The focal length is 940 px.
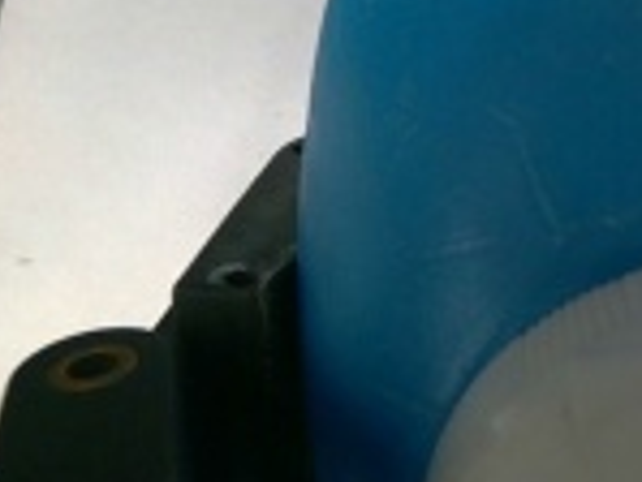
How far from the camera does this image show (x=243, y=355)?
0.082 meters

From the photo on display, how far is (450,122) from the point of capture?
0.071 metres

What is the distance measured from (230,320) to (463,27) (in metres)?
0.031

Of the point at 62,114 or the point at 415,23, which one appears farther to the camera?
the point at 62,114

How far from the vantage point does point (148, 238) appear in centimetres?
24.5

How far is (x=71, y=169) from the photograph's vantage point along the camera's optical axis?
243 millimetres

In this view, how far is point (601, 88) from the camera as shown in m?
0.067

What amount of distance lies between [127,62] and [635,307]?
19.0cm

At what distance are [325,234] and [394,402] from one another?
0.015 m

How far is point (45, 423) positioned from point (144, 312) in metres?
0.180

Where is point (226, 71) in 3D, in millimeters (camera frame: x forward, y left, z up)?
(228, 21, 40)

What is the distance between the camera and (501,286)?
0.224 feet

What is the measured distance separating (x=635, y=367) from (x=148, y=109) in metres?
0.193

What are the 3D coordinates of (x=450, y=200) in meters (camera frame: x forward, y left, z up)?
(0.071, -0.010, 0.003)

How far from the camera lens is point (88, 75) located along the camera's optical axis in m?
0.234

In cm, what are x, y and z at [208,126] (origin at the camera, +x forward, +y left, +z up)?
(23.3, 2.5, 2.8)

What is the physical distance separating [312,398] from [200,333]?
11 millimetres

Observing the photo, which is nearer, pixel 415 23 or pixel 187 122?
pixel 415 23

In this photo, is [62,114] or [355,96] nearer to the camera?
[355,96]

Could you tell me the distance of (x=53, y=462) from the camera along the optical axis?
0.228 feet

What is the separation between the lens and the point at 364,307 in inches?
2.96
